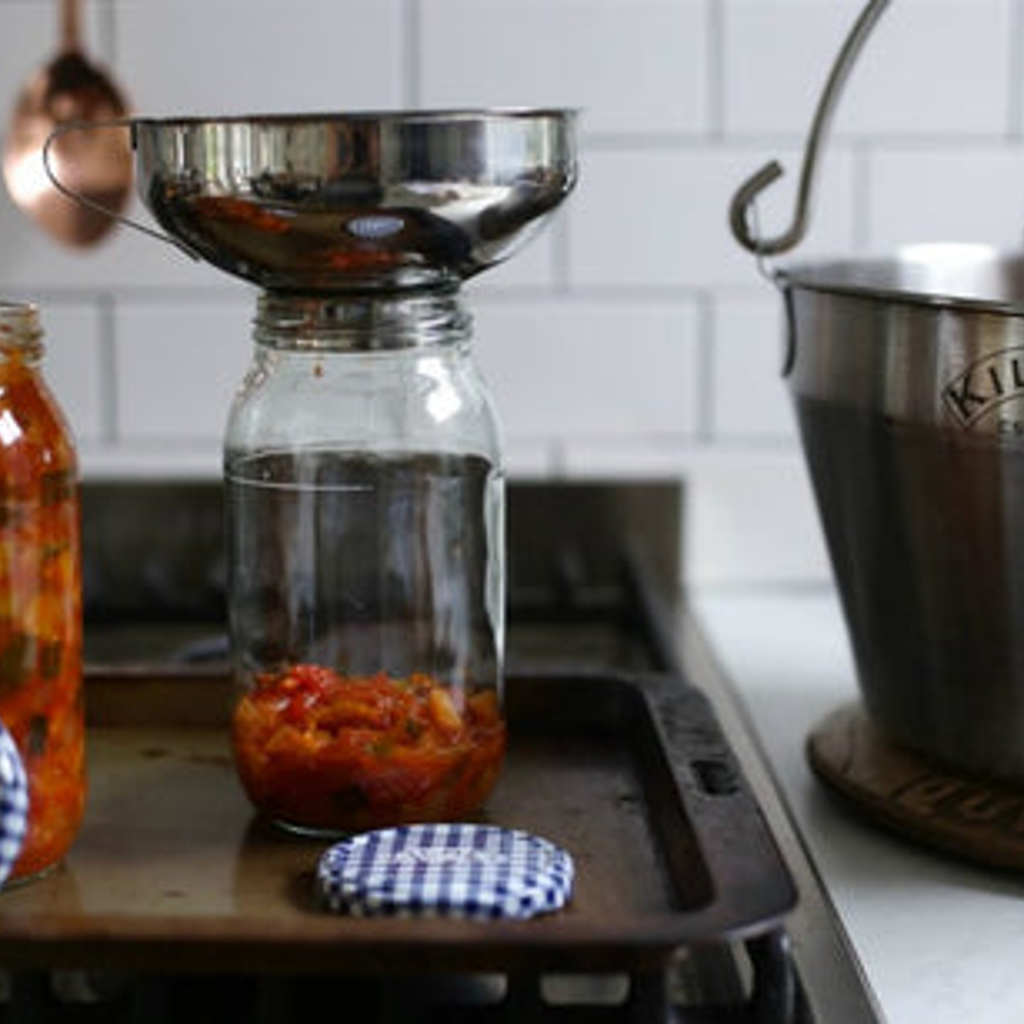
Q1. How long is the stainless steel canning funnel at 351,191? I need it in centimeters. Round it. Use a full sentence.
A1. The longest side of the stainless steel canning funnel at 351,191 is approximately 17 centimeters.

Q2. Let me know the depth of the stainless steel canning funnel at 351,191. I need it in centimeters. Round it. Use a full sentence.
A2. The camera depth at the stainless steel canning funnel at 351,191 is 96 centimeters.

